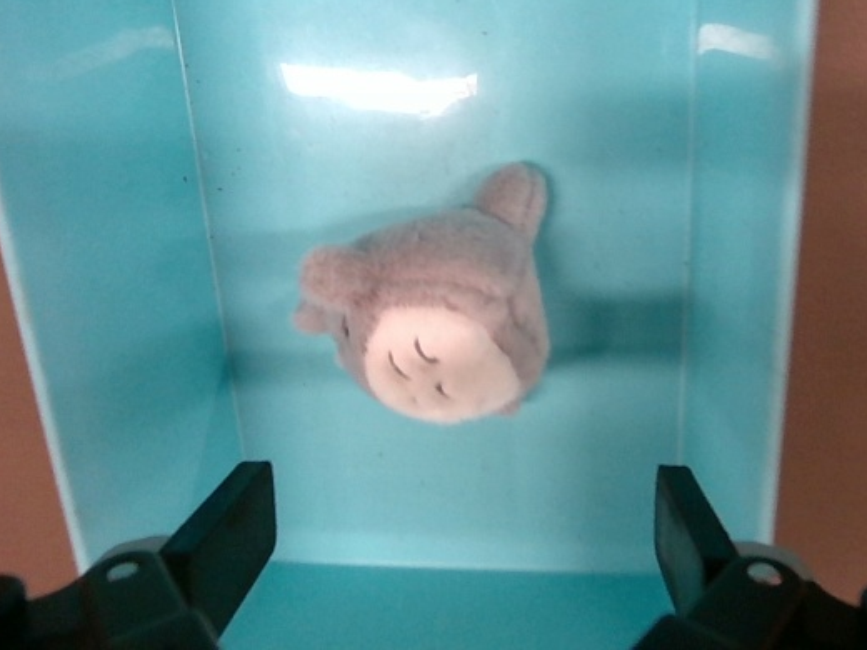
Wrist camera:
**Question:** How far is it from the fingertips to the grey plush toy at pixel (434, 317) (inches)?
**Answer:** 2.6 inches

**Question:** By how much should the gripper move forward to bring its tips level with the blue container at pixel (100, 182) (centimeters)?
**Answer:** 7.8 centimeters

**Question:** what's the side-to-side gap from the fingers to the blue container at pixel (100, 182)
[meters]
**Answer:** Left 0.138 meters

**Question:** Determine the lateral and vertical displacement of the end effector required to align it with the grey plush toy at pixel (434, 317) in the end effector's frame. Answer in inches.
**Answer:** Left 0.5 inches, up 1.5 inches

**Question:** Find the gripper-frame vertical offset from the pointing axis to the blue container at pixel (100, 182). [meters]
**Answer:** Up 0.083 meters

